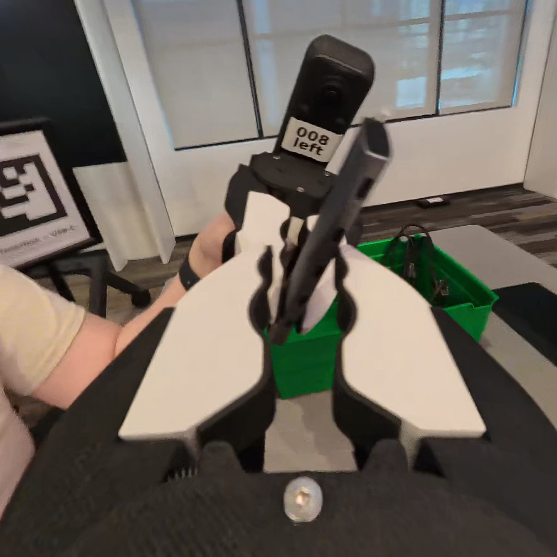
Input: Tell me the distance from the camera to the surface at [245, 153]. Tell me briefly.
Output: Roughly 2.73 meters from the viewpoint.
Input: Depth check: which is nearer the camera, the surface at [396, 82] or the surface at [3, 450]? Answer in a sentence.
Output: That would be the surface at [3, 450].
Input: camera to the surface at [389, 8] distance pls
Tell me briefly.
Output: Looks like 2.40 meters.
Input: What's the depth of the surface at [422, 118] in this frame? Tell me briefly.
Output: Estimated at 2.72 meters.
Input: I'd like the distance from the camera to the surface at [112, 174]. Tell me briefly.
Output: Estimated at 2.52 meters.
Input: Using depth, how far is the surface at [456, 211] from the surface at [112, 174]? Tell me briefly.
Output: 2.76 meters
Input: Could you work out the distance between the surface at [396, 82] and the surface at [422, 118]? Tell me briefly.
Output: Estimated: 0.37 meters.
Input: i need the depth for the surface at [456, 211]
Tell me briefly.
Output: Looks like 2.76 meters.
